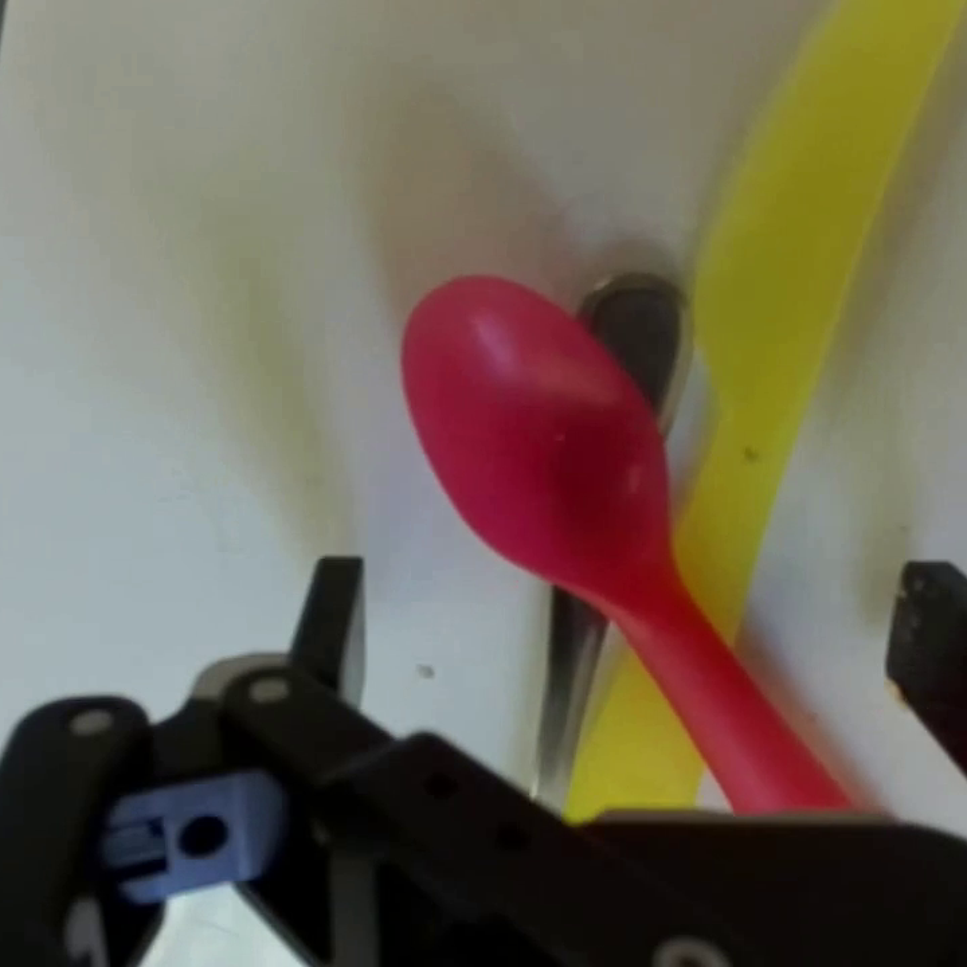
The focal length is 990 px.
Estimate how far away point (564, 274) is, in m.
0.15
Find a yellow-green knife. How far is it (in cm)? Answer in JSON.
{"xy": [780, 270], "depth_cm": 15.3}
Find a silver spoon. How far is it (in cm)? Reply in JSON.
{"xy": [641, 331], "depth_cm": 15.4}
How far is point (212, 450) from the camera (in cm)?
15.9
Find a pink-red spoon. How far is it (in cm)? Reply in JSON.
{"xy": [540, 418], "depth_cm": 14.7}
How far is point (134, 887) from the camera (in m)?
0.11
